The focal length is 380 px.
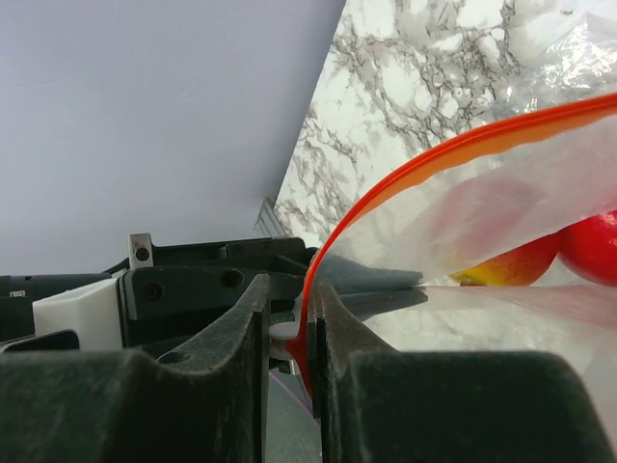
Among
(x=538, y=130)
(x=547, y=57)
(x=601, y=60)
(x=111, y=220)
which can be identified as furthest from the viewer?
(x=111, y=220)

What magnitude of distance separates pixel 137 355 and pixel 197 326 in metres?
0.139

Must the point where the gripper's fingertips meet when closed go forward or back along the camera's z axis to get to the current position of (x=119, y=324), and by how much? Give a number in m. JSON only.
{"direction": "forward", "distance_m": 0.019}

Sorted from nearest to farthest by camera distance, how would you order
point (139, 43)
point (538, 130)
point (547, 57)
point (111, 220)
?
point (538, 130) → point (547, 57) → point (139, 43) → point (111, 220)

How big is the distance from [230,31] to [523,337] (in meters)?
0.570

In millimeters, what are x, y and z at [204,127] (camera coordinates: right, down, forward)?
(-187, -187, 673)

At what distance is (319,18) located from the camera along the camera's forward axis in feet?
2.046

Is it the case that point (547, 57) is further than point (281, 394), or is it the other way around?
point (281, 394)

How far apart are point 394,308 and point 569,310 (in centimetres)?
20.0

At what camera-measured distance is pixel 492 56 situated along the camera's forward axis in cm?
37.5

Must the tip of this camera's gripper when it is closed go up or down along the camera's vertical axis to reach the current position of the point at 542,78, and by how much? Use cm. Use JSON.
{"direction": "up", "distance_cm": 15.6}

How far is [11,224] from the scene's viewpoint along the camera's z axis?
646 millimetres

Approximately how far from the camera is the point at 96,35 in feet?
1.715

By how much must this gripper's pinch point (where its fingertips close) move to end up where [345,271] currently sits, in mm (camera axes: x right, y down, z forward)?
(21, -3, 7)

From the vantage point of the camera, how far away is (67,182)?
0.640 metres

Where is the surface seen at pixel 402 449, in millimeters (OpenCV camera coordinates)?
(7, 17, 29)

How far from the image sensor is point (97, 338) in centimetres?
16.2

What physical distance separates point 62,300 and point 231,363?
0.443ft

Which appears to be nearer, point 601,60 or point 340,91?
point 601,60

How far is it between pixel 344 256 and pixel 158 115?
1.908 ft

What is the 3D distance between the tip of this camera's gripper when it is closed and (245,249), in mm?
68

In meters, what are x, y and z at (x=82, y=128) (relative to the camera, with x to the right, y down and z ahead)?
(-0.360, -0.165, 0.594)

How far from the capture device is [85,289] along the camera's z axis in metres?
0.177

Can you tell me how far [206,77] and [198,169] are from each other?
17.5 cm

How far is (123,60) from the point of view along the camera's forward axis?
21.85 inches

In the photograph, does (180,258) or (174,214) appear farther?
(174,214)

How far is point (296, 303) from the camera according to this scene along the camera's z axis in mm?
166
